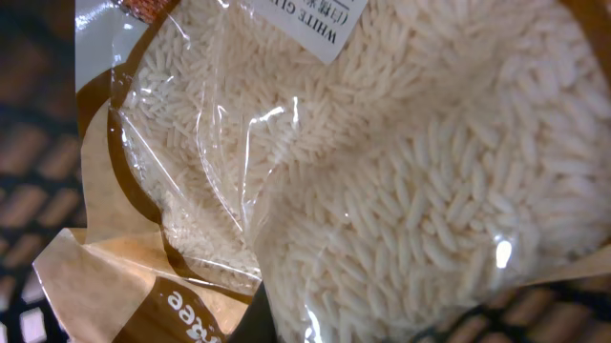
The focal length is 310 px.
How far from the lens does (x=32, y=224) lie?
0.184 m

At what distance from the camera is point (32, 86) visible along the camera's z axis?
133mm

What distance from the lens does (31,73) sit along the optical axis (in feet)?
0.423

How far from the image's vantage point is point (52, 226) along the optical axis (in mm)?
197

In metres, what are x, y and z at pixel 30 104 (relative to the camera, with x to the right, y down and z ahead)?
(-0.123, -0.030, 0.137)

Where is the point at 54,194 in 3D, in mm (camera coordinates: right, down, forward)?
(-149, 14, 182)

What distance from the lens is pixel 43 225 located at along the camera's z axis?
0.190 m

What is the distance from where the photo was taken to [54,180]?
0.175 m

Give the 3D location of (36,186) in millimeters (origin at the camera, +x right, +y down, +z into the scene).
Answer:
(-148, 8, 168)

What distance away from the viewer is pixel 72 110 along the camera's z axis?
15.4cm

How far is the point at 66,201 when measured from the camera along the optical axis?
192 millimetres

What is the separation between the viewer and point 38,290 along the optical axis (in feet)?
0.715
